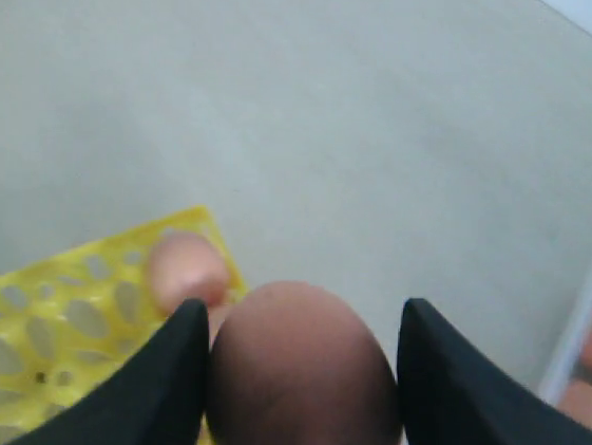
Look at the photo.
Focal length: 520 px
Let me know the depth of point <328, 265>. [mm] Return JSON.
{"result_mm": 349}
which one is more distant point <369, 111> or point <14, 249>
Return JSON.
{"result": "point <369, 111>"}
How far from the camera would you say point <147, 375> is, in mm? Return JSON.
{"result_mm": 87}
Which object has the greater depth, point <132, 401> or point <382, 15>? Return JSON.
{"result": "point <382, 15>"}
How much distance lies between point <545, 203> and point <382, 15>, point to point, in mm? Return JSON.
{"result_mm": 238}
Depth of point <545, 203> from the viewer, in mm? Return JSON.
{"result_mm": 378}
